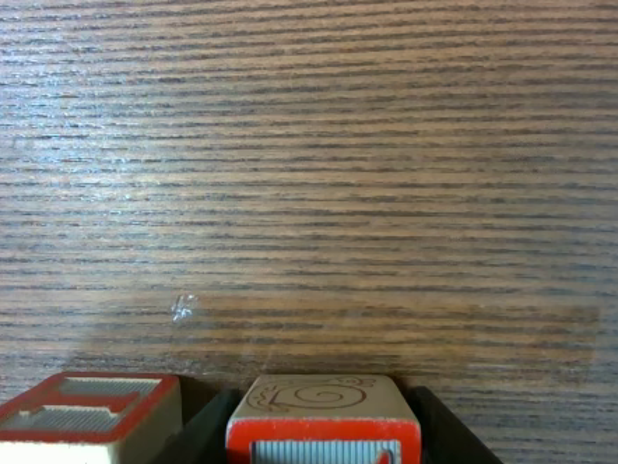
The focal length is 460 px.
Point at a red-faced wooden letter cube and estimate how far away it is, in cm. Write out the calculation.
Position in the image: (322, 428)
Opposite edges: (227, 438), (420, 438)
Apparent size = 420 - 227 = 193 px
True size ~ 3.0 cm
Distance = focal length * true size / apparent size = 460 * 3.0 / 193 = 7.2 cm
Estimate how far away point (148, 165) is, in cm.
9.7
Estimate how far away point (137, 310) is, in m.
0.101
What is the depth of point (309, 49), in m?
0.092
